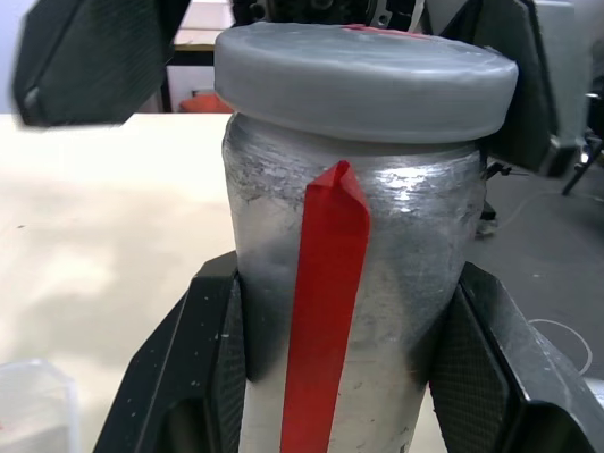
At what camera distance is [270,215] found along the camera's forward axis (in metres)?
0.067

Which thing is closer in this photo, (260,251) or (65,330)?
(260,251)

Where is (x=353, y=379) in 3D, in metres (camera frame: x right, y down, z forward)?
(0.009, 0.026, 0.074)

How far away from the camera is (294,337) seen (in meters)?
0.071

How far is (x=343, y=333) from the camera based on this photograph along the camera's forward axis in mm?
69

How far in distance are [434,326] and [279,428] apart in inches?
1.38

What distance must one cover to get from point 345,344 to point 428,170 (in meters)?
0.030

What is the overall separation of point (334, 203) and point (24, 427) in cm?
25.7

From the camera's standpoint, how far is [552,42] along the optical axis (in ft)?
0.208

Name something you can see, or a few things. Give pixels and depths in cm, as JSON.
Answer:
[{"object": "box", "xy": [1, 433], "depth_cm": 23.2}, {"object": "lid", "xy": [365, 76], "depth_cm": 5.6}, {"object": "jar", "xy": [342, 338], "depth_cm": 7.0}]

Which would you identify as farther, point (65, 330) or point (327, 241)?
point (65, 330)

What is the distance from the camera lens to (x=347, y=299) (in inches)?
2.62

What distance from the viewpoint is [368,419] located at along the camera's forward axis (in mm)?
80

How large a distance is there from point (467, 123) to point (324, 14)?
0.247ft

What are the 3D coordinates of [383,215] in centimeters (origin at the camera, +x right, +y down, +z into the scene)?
(1.1, -0.2, 6.2)

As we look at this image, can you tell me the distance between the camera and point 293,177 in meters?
0.064

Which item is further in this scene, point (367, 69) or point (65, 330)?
point (65, 330)

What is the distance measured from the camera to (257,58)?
2.39 inches
